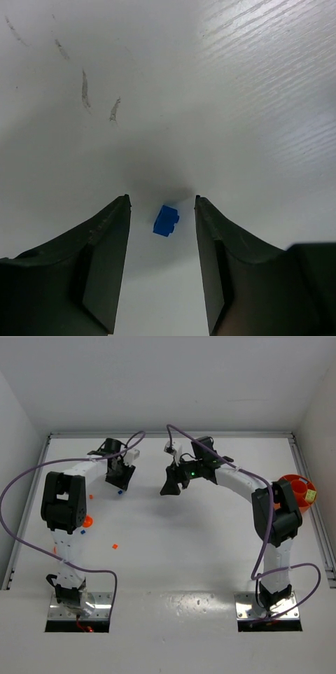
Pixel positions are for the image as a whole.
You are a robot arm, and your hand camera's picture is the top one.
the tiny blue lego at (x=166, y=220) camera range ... 0.161 m.
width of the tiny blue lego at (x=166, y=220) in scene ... 0.011 m.
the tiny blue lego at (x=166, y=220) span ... 0.018 m.
